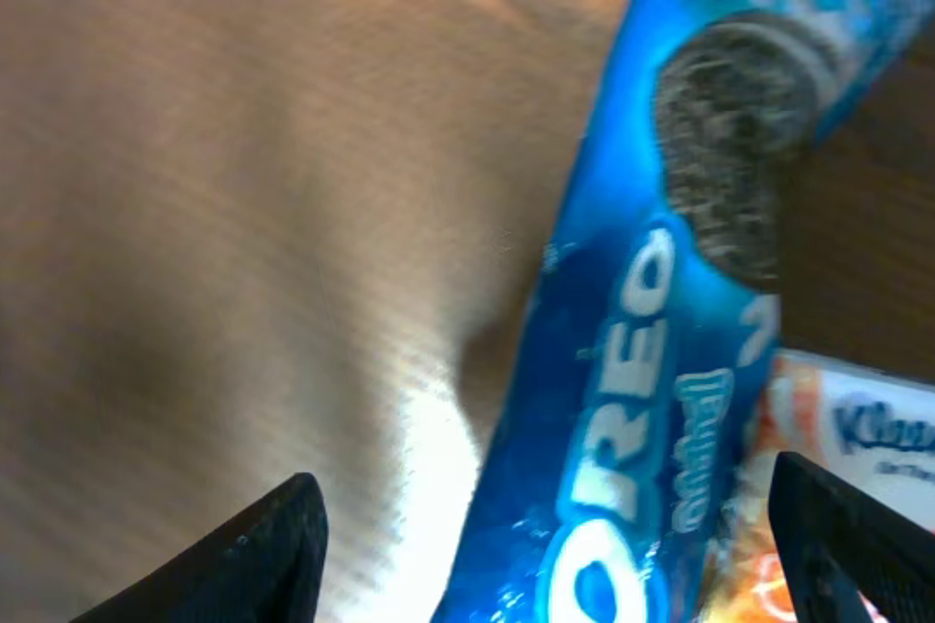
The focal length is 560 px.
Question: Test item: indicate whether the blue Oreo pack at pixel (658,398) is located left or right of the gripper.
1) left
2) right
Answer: 2)

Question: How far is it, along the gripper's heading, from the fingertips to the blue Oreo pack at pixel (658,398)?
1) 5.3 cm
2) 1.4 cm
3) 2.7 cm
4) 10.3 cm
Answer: 2)

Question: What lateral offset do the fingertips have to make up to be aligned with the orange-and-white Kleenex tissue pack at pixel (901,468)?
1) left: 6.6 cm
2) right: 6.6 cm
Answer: 2)

